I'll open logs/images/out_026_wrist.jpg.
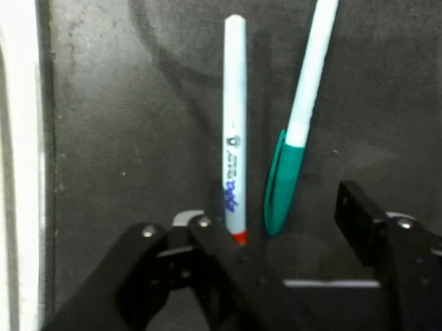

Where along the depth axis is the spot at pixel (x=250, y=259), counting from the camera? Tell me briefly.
About 9.5 centimetres.
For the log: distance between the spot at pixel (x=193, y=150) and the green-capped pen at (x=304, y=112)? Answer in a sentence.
My estimate is 6.1 centimetres.
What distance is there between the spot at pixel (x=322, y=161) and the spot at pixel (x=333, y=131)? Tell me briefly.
Around 1.7 centimetres.
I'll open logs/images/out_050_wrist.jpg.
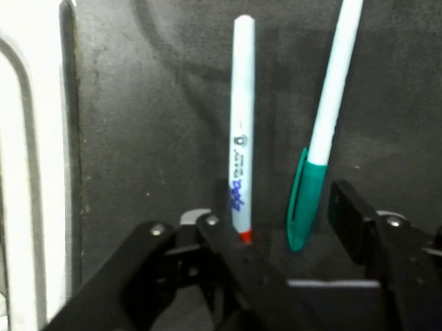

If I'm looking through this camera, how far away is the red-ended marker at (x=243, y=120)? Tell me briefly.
Maybe 14.7 centimetres.
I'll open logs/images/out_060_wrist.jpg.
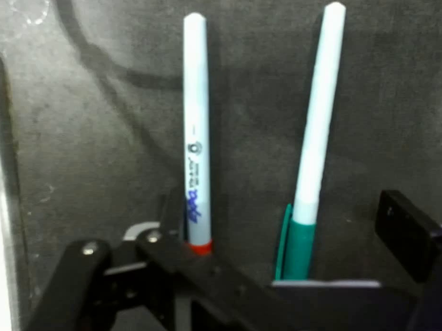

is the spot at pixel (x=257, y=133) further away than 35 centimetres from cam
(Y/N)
N
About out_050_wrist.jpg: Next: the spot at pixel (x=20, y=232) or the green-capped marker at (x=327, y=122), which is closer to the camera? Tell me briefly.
The green-capped marker at (x=327, y=122), it seems.
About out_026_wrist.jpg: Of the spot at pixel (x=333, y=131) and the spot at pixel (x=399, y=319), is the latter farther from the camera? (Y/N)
N
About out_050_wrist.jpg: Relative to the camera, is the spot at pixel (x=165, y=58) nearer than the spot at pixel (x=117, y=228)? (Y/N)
Y
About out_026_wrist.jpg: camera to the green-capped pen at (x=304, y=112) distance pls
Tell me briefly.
Looks like 17.0 centimetres.
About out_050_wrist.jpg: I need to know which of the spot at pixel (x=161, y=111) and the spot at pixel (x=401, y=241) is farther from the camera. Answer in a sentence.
The spot at pixel (x=161, y=111) is further away.
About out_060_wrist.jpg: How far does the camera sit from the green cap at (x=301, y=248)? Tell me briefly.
Roughly 15.6 centimetres from the viewpoint.
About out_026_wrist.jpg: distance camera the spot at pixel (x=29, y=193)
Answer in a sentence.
It's 20.0 centimetres away.
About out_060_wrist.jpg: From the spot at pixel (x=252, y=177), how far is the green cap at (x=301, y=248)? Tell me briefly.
3.8 centimetres
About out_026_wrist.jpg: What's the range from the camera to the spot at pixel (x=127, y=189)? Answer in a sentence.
Its depth is about 19.8 centimetres.
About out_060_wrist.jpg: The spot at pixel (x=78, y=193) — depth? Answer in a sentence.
The camera is 15.8 centimetres from the spot at pixel (x=78, y=193).
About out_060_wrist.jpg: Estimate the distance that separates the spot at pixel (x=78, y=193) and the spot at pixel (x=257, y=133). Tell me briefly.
Roughly 8.5 centimetres in a straight line.
